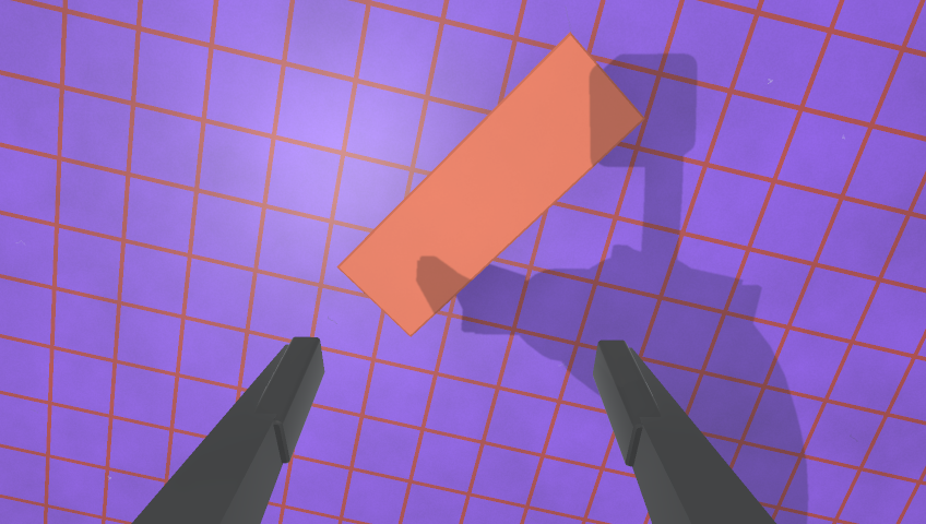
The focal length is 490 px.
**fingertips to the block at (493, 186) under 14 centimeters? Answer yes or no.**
yes

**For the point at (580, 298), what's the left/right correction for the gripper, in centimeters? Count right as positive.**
5.8

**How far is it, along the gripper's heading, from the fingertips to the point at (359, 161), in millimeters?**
120

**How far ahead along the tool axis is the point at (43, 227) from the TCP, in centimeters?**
11.7

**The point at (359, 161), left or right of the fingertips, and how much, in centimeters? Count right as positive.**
-4.6

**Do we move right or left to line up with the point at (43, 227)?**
left

